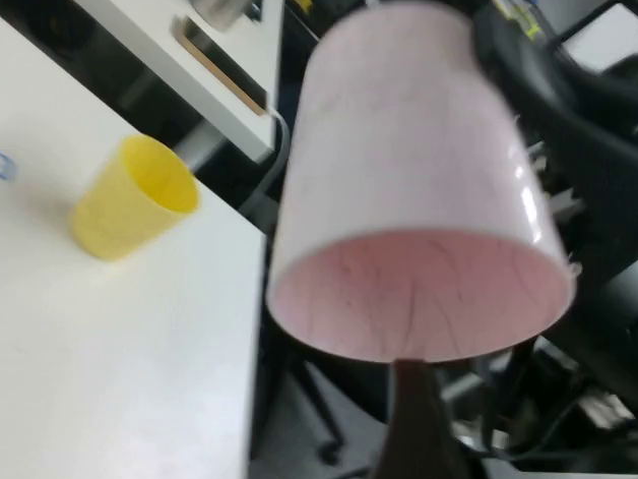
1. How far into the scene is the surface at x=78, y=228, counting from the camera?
Approx. 0.501 m.
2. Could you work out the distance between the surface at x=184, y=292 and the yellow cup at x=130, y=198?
Approx. 0.119 m.
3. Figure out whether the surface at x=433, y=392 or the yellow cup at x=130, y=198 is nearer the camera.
The surface at x=433, y=392.
